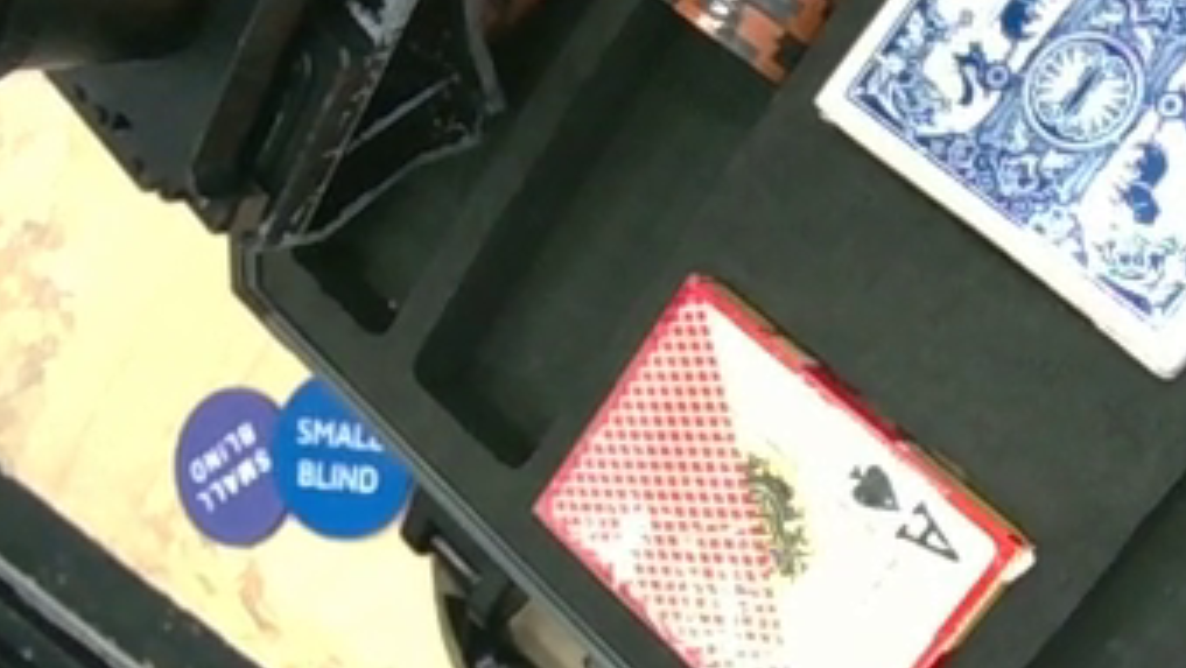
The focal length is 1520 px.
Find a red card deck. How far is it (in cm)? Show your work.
Position in the image: (764, 522)
Edges: (677, 650), (868, 418)
Size in pixels = sqrt((868 - 677)**2 + (650 - 418)**2) = 301 px
Actual size ~ 6.4 cm
Depth = focal length * actual size / size in pixels = 1520 * 6.4 / 301 = 32.3 cm
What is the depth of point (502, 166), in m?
0.354
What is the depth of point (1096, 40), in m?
0.285
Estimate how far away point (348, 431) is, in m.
0.434
